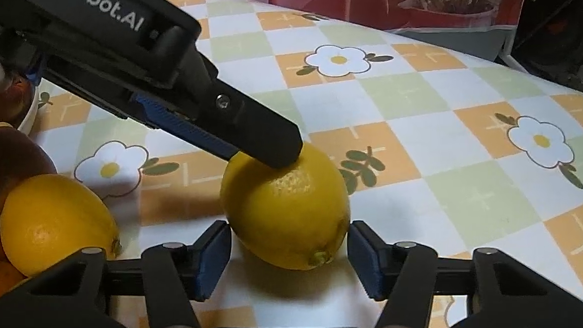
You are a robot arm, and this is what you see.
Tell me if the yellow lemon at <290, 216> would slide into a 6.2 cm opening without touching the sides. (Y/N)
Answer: Y.
